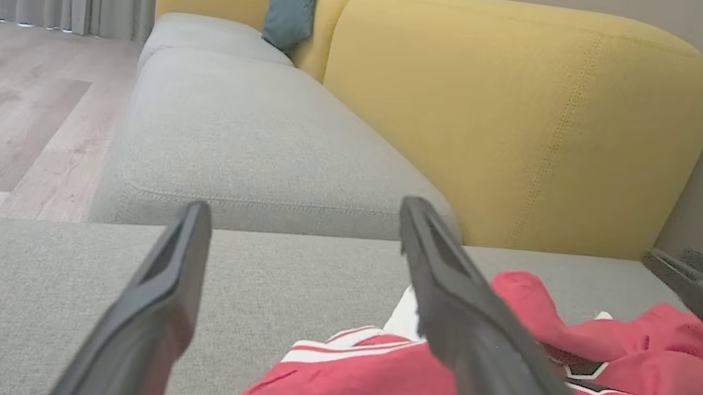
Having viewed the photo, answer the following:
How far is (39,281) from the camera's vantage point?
1.121 feet

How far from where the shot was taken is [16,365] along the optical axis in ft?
0.88

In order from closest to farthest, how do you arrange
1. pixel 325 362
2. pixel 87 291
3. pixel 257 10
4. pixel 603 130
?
pixel 325 362 → pixel 87 291 → pixel 603 130 → pixel 257 10

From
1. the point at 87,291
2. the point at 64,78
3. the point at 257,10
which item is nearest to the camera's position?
the point at 87,291

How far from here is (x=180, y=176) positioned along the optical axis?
645mm

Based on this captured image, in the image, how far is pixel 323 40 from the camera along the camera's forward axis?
1.73 m

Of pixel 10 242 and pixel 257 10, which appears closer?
pixel 10 242

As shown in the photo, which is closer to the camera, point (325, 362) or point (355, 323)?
point (325, 362)

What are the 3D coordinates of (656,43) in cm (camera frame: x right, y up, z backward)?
(43.7, 22.2, -72.0)

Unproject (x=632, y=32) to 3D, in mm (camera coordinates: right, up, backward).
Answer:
(400, 238, -717)

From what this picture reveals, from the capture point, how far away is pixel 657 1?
928 mm

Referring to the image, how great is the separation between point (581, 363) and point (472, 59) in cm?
65.7

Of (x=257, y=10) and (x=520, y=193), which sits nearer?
(x=520, y=193)

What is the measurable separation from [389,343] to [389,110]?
3.011ft

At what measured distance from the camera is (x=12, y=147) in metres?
1.35

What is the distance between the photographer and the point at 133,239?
0.44 metres

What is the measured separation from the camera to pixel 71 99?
6.150ft

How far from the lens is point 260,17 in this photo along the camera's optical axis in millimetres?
2674

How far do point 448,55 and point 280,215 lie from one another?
0.52 meters

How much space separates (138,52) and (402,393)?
3296 mm

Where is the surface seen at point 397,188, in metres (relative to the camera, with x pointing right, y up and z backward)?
(0.073, 0.016, -0.794)

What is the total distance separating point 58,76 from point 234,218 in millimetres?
2000

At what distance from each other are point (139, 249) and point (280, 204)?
0.27m
